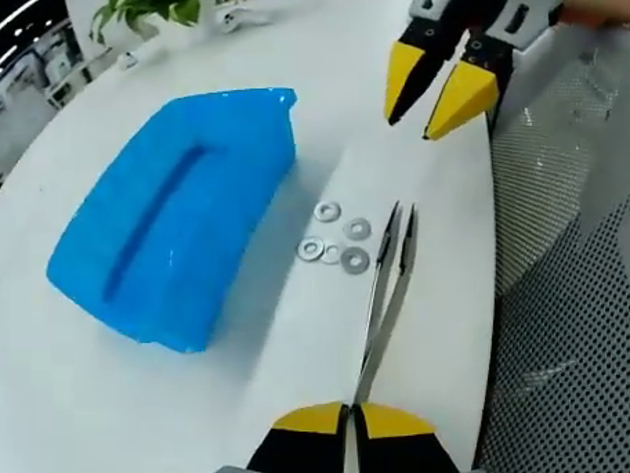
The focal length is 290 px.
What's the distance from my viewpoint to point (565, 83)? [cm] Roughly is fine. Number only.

15

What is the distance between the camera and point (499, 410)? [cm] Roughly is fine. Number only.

11

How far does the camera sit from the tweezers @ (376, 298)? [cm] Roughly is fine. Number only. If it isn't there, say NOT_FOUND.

14

